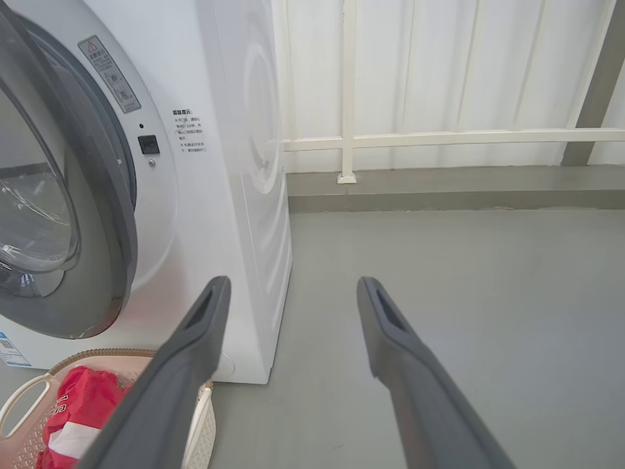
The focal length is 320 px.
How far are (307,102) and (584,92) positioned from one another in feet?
2.872

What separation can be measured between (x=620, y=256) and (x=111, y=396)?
3.848 feet

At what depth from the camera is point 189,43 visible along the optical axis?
0.941ft

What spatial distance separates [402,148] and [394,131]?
0.100 meters

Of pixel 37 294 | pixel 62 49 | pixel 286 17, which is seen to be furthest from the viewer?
pixel 286 17

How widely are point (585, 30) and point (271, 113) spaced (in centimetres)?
106.2

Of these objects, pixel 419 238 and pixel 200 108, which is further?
pixel 419 238

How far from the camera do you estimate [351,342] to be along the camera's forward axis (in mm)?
655

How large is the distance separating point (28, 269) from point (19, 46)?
0.330m

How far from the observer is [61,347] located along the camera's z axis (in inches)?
21.23

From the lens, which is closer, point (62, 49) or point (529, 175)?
point (62, 49)

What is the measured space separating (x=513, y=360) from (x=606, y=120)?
0.991 m

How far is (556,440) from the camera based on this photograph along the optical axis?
1.564 feet

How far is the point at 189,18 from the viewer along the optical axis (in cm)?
27.7

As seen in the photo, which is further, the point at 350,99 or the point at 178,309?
the point at 350,99

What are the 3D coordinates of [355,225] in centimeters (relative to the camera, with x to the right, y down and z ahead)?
(14.3, -2.9, 107.9)

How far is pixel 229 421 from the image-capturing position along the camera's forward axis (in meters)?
0.514

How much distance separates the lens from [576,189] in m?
1.066

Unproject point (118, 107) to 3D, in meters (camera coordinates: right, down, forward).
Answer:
(-0.217, -0.142, 0.335)

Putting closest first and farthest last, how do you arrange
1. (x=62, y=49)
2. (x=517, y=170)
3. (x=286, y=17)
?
(x=62, y=49) < (x=286, y=17) < (x=517, y=170)

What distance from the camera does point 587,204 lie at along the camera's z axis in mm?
1084

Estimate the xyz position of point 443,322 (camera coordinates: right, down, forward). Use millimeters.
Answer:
(273, 186, 692)

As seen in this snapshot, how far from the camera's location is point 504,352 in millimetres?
620
